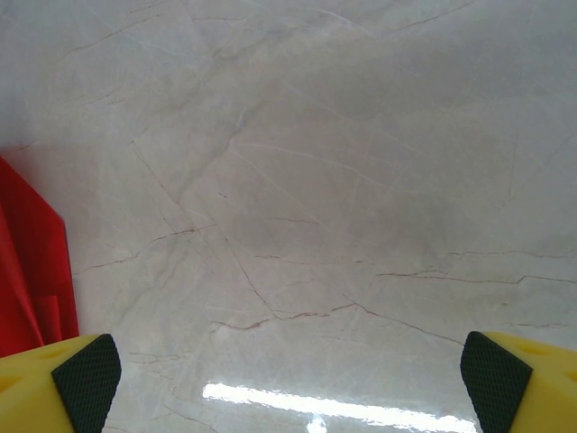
Q: Quick one: point [417, 140] or point [189, 344], which is farther out from the camera?
A: Point [189, 344]
Q: What's the range from the camera to point [63, 401], in cm?
A: About 7.2 centimeters
Q: how far is point [189, 344] from point [533, 62] in real life
Use cm.
A: About 18.3 centimeters
Q: Tell me the distance from the camera to point [225, 103]. Use cm.
A: About 16.4 centimeters
Q: Not the pixel distance, the real one: how far is point [63, 401] from point [225, 103], in cm?
A: About 13.1 centimeters
Q: When you look at this photo, can you tell me which of the two, point [533, 62] or point [181, 67], is positioned farther away from the camera that took it?
A: Point [181, 67]
Q: How far away does point [109, 139] sit from the point where this was shot, in cm?
A: About 18.8 centimeters
